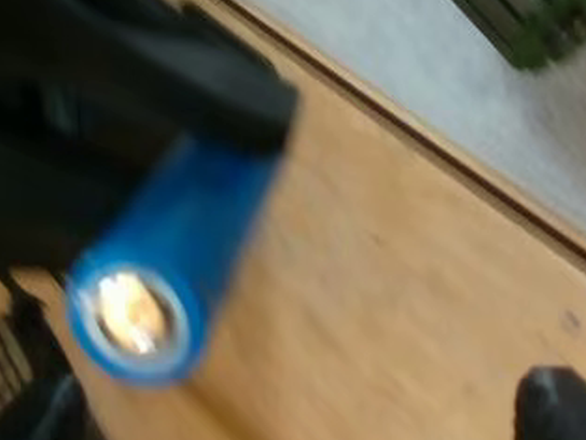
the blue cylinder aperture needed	0.7 inches
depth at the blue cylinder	5.8 inches
